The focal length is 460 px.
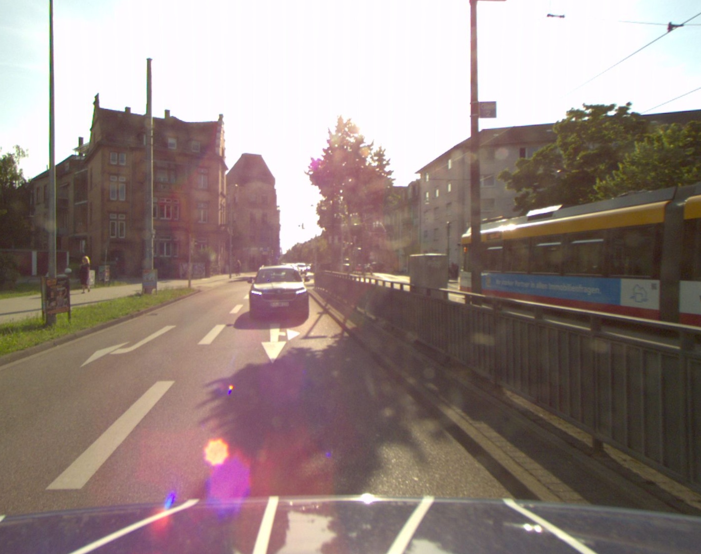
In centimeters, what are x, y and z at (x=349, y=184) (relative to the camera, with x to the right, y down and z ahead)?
(-18, -320, 1592)

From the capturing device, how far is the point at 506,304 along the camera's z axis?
18992 millimetres

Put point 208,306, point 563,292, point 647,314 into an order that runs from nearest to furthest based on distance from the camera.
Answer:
point 647,314 → point 563,292 → point 208,306

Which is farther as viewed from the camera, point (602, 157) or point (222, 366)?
point (602, 157)

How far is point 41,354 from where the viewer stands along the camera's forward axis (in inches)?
311

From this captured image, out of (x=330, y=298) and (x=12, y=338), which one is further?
(x=330, y=298)

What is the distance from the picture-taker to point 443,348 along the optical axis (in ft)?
20.6

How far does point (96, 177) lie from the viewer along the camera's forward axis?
42969 mm

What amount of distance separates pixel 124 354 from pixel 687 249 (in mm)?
11673

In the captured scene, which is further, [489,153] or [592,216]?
[489,153]

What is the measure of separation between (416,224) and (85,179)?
48844mm

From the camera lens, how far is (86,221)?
53211 mm

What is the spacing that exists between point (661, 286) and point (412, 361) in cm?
716

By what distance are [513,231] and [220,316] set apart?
10.8 m

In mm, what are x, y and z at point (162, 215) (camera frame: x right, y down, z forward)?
(-18751, -6062, 42305)

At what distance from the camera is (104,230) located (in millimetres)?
40468

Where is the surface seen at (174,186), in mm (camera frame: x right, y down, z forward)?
(-17731, -8996, 43041)

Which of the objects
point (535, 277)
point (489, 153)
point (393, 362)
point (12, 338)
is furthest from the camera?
point (489, 153)

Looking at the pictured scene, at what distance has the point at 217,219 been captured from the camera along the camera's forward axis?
47.9m

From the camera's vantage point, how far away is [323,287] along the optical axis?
22.8m

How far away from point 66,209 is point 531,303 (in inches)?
2267

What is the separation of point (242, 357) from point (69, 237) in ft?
180

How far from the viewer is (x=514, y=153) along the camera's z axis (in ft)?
186
